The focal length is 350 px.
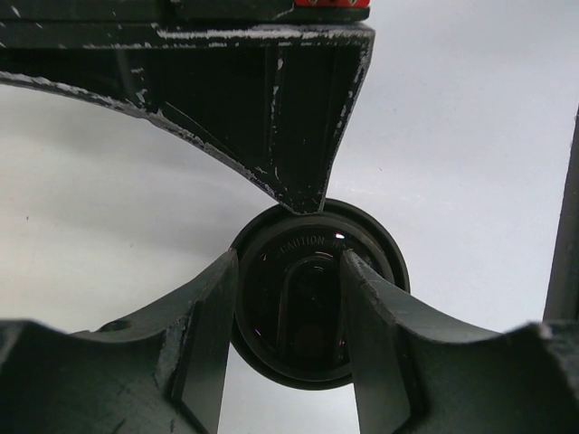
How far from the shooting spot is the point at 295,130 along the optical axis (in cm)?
11.9

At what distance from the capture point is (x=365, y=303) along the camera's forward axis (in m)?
0.100

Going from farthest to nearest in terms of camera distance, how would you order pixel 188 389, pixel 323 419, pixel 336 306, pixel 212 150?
1. pixel 323 419
2. pixel 336 306
3. pixel 212 150
4. pixel 188 389

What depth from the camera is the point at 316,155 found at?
0.128m

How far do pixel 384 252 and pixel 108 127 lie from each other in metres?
0.228

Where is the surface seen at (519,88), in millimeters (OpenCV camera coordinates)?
(169, -98, 261)

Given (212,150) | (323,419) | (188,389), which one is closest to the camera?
(188,389)

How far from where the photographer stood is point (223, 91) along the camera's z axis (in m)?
0.107

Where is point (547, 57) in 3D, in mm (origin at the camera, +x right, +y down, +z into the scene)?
(191, -121, 262)

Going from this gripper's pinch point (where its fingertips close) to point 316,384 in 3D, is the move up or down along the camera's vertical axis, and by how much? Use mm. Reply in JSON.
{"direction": "down", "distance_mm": 50}

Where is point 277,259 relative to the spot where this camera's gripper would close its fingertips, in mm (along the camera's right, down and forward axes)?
(-5, -1, 2)

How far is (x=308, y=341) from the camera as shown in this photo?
5.81 inches

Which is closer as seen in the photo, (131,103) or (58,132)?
(131,103)

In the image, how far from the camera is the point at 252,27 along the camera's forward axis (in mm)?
86

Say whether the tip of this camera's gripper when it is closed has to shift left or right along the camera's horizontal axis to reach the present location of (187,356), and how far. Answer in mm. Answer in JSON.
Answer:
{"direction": "left", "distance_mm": 22}

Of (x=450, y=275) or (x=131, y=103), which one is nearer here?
(x=131, y=103)

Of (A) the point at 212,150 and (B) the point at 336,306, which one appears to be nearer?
(A) the point at 212,150

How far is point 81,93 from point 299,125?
0.207 ft

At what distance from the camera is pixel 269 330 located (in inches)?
5.90

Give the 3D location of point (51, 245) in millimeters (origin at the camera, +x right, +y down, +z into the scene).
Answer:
(-180, 19, 261)

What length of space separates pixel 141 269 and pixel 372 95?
214 mm

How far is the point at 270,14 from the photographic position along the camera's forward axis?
0.085 meters

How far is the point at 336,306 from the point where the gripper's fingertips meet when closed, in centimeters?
2.8

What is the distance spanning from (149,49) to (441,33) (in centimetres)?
25.0

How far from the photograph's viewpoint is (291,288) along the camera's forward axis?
0.492ft

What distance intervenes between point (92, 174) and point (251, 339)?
195mm
